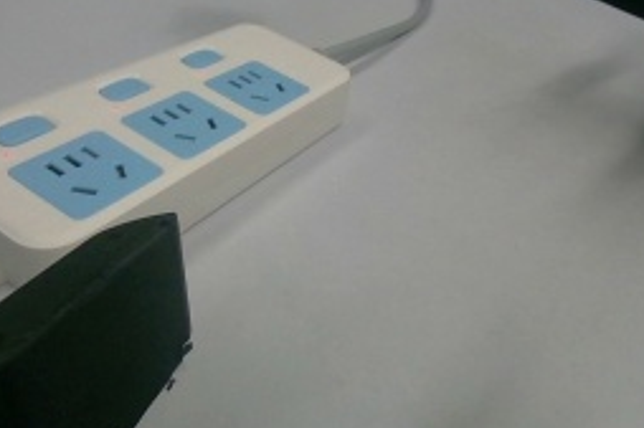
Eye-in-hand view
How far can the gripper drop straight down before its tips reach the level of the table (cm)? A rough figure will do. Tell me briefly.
To bring its tips level with the table, the hand must descend 9 cm.
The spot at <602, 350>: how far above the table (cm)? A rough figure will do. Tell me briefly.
Measured up from the table, the spot at <602, 350> is at 0 cm.
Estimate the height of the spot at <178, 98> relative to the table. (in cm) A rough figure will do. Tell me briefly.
Measured up from the table, the spot at <178, 98> is at 3 cm.
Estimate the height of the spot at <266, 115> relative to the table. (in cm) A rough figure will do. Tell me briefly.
The spot at <266, 115> is 3 cm above the table.
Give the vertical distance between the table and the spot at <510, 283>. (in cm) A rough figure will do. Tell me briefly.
Measured up from the table, the spot at <510, 283> is at 0 cm.
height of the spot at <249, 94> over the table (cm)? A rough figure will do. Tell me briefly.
The spot at <249, 94> is 3 cm above the table.
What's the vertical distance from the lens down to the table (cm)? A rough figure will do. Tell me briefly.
The camera is 16 cm above the table.
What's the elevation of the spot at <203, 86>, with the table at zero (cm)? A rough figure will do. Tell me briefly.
Measured up from the table, the spot at <203, 86> is at 3 cm.
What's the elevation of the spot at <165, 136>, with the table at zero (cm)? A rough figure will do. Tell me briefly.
Relative to the table, the height of the spot at <165, 136> is 3 cm.
